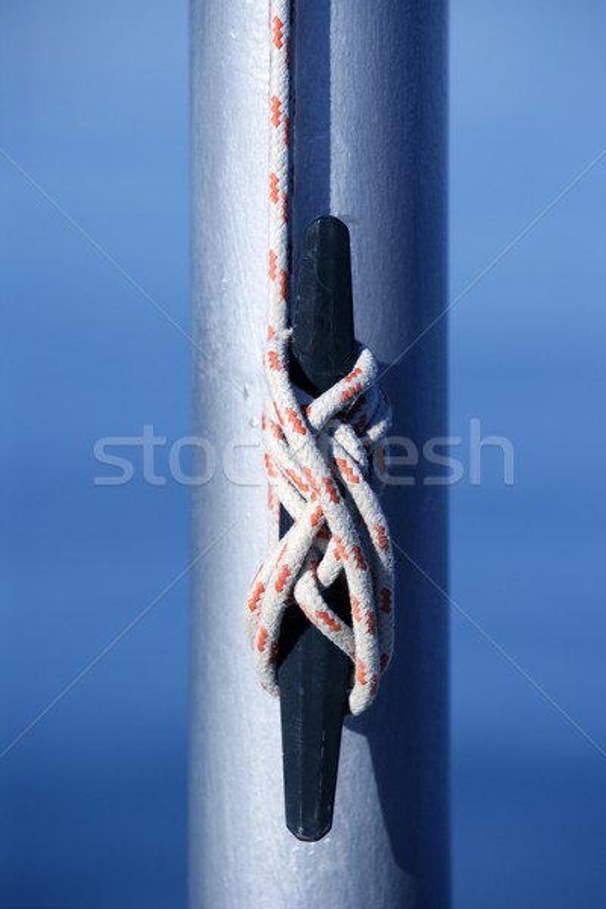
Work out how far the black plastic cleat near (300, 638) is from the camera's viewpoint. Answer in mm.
Roughly 634 mm
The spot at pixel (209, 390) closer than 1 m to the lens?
Yes
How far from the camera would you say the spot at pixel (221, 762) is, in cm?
Roughly 66.6 cm
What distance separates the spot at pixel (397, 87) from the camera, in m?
Roughly 0.642 m
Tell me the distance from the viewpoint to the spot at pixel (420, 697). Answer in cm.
Roughly 67.3 cm
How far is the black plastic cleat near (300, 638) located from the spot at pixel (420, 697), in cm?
Roughly 6.2 cm
